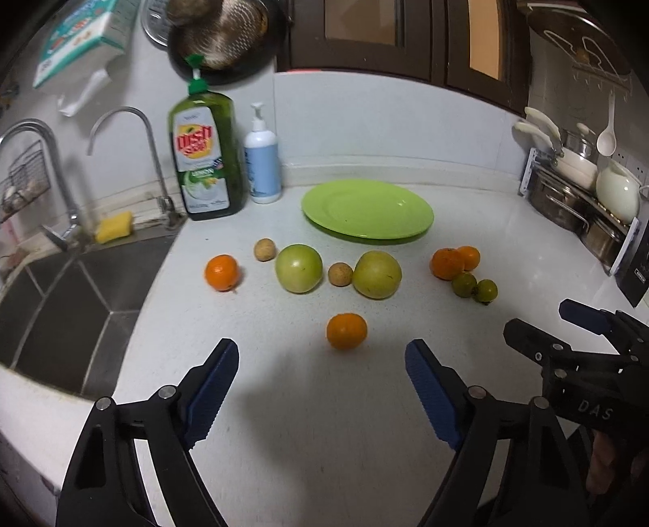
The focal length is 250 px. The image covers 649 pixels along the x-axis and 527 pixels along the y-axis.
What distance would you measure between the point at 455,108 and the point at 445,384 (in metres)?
0.62

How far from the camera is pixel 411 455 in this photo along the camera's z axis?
5.49 inches

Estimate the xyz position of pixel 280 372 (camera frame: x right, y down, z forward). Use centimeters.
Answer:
(-3.5, 8.2, 19.9)

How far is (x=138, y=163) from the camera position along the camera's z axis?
16.08 inches

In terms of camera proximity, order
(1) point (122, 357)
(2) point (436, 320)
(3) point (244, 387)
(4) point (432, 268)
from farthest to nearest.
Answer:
(1) point (122, 357), (4) point (432, 268), (2) point (436, 320), (3) point (244, 387)

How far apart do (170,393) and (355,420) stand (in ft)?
0.47

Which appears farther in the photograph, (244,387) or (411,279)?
(411,279)

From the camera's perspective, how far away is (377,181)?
1.723 ft

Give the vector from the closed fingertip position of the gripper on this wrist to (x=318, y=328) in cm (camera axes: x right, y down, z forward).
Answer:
(-0.3, 1.7, 10.4)

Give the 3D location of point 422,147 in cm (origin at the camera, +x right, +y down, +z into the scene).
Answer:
(23.5, -29.9, 49.6)

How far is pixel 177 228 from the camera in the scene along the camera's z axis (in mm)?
417

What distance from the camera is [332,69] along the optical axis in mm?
409

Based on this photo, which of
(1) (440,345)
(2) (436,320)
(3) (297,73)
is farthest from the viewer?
(3) (297,73)

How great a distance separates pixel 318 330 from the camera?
0.23 m

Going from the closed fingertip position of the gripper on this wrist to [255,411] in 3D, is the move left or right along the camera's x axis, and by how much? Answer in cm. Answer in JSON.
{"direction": "left", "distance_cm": 5.2}

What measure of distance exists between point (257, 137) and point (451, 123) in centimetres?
44.7

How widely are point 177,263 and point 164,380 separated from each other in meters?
0.18

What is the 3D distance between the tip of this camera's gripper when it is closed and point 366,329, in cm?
9.2

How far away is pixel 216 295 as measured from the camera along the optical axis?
267 mm

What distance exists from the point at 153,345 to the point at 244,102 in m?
0.45

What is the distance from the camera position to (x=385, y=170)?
512 millimetres

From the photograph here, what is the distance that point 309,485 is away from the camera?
0.13 metres

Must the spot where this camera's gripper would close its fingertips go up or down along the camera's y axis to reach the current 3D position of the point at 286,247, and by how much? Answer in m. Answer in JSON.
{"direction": "up", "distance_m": 0.063}

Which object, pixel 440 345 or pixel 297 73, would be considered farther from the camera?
pixel 297 73

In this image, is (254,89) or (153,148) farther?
(254,89)

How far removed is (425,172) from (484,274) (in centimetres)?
33.4

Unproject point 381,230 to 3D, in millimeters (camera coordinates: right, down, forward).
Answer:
(87, -66, 353)
